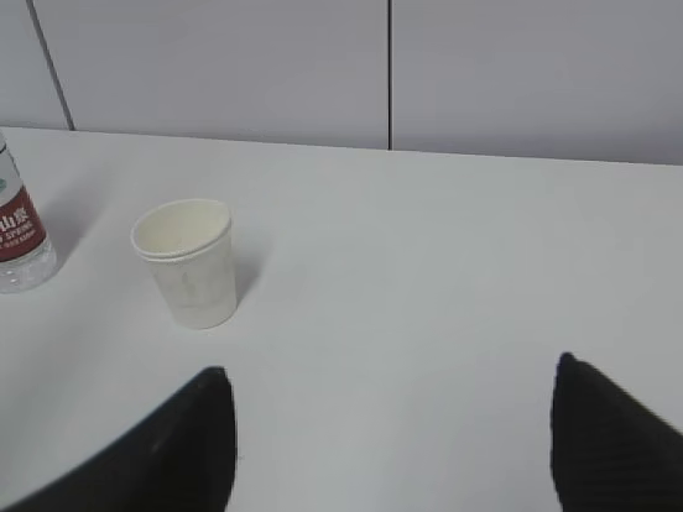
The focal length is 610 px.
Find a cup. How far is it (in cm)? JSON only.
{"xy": [182, 238], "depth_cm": 50.3}
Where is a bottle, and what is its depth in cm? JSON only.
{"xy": [29, 260], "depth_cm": 53.3}
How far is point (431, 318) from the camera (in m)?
0.523
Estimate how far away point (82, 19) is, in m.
0.695
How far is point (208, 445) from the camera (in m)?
0.103
